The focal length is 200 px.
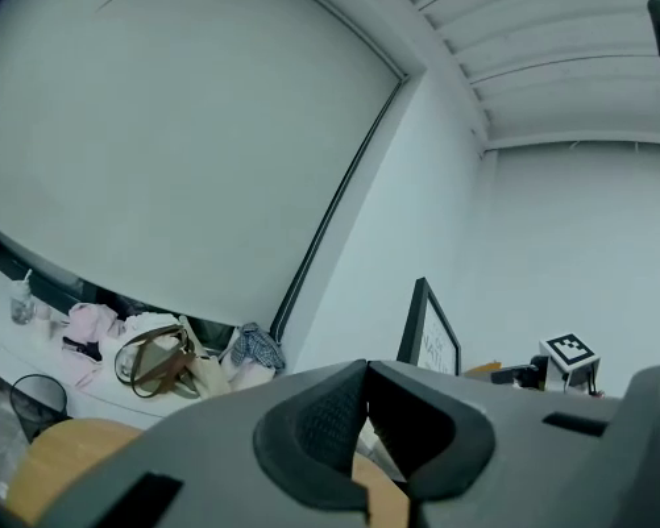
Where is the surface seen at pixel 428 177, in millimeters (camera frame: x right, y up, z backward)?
(582, 532, -1045)

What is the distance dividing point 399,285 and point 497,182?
133.2cm

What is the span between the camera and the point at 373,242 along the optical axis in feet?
2.961

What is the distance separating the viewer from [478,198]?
1.354 meters

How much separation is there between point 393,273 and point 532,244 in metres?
1.048

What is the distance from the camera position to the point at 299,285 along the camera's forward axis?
1007mm

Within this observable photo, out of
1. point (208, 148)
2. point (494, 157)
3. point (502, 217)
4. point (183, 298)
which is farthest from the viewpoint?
point (494, 157)

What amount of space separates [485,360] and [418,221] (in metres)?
0.994

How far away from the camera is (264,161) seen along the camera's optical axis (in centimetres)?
84.1

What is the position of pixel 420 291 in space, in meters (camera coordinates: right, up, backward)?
(0.120, -0.037, -0.244)

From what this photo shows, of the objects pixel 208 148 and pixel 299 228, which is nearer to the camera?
pixel 208 148

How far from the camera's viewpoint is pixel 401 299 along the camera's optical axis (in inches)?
41.97

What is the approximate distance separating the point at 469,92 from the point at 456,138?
1.498 ft

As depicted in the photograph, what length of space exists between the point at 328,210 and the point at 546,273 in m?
1.416

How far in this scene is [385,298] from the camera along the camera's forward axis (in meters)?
1.000

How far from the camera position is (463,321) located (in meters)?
1.169

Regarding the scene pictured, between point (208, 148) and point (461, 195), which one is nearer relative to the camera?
point (208, 148)

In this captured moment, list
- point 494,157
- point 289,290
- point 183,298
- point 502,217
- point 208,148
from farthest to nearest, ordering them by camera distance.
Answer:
point 494,157 > point 502,217 > point 289,290 > point 183,298 > point 208,148

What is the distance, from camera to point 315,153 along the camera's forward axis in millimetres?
947

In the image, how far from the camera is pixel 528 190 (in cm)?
102.5

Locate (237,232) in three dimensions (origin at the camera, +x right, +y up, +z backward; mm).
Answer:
(-411, 139, -859)

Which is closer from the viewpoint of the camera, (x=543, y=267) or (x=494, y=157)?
(x=543, y=267)

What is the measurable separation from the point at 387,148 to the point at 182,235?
1.003m
